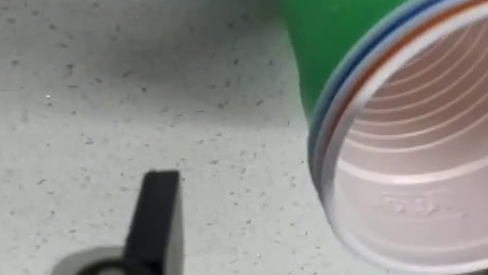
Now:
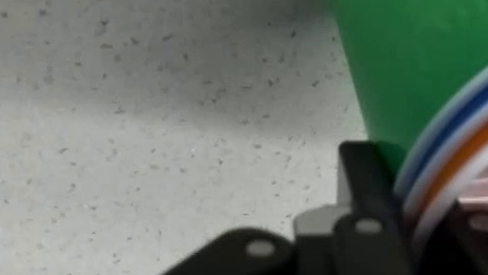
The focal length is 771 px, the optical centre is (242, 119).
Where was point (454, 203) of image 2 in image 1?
moved
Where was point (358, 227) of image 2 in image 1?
on the gripper
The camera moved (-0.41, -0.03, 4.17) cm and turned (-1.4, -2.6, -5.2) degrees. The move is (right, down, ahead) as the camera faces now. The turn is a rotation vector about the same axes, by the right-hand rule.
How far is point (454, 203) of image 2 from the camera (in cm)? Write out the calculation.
Match in image 1: it moved, so can't triangulate
Depth ≈ 13.7 cm
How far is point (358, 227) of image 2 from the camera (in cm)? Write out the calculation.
Match in image 1: it moves with the camera, so can't triangulate
Depth ≈ 12.9 cm
